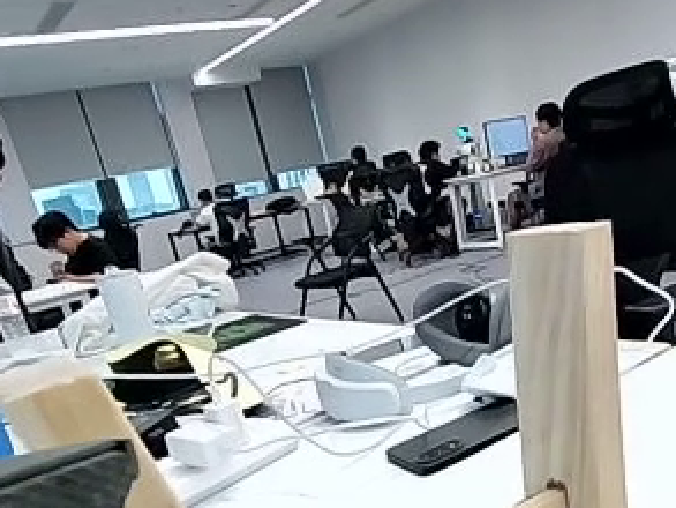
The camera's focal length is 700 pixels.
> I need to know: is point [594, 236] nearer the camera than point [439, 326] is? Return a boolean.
true
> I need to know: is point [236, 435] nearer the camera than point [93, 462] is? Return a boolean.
false
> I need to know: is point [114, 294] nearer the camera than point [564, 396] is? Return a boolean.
false
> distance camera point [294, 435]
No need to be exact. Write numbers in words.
seven hundred forty-six millimetres
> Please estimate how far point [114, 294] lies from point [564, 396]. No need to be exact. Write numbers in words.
one thousand three hundred seventy millimetres
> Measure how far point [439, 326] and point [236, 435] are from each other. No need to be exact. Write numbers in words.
three hundred fifty-seven millimetres
